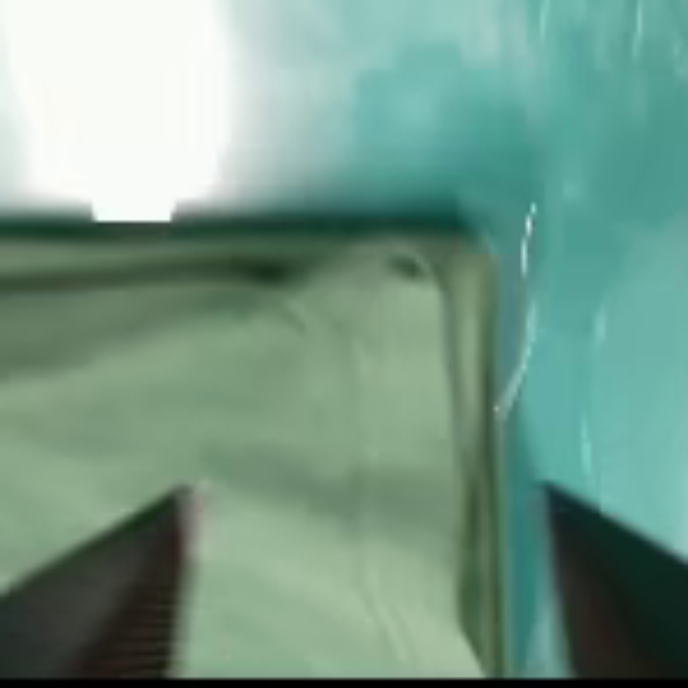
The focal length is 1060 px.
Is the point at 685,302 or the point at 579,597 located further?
the point at 685,302

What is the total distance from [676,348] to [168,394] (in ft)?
0.388

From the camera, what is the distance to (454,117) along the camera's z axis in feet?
0.739

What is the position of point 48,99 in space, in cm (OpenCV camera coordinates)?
(-6.5, -5.4, 23.2)

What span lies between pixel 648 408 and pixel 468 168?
0.234 ft

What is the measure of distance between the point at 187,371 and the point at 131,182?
4.6 centimetres

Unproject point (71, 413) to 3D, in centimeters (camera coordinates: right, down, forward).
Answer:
(-6.7, 1.7, 26.0)

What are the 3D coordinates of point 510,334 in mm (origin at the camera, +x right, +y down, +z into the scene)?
(38, -2, 244)

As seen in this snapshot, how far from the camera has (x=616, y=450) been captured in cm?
25.4

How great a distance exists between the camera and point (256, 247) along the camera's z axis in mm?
242

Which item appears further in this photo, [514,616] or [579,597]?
[514,616]

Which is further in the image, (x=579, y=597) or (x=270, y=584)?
(x=270, y=584)

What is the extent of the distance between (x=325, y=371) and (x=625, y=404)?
2.76 inches

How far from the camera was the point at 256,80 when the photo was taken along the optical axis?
226 mm

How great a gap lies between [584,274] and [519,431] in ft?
0.138

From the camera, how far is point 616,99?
0.220m

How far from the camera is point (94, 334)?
24.9cm

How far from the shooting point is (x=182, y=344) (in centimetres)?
24.6

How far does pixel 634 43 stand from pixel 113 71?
10.9 cm

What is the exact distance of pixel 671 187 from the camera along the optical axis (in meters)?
0.226

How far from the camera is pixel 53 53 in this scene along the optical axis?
0.228m
